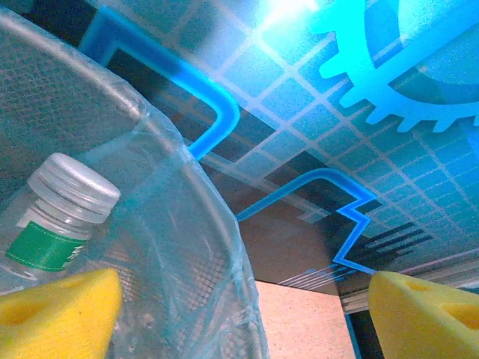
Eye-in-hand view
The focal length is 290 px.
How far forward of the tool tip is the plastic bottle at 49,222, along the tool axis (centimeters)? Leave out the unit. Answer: 4.2
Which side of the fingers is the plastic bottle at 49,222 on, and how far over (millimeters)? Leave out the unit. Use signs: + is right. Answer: -91
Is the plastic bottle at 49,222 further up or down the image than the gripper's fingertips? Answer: up
